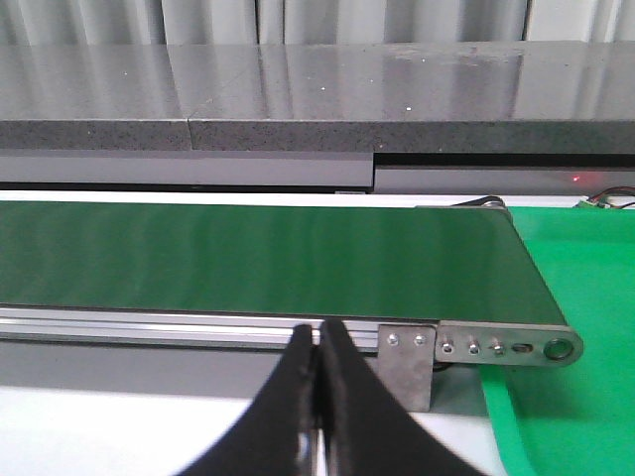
- Compute the distance along the gripper's forward axis from the finger tips to the green conveyor belt at (x=563, y=420).
(A) 2.5 inches (B) 1.2 inches (C) 5.2 inches
- C
- left/right + up/down from the gripper's centerline to the green conveyor belt at (x=563, y=420)
(A) 5.7 inches left, then 5.5 inches up (B) 5.7 inches left, then 5.5 inches down (C) 5.7 inches right, then 5.5 inches down (D) 5.7 inches right, then 5.5 inches up
- C
- Quick check: fingertips to the metal bracket, along the approach axis, how far?
(A) 8.2 inches (B) 5.5 inches (C) 3.7 inches
- B
- Please say if the metal bracket is on the left or right of the tool.
(A) left (B) right
- B
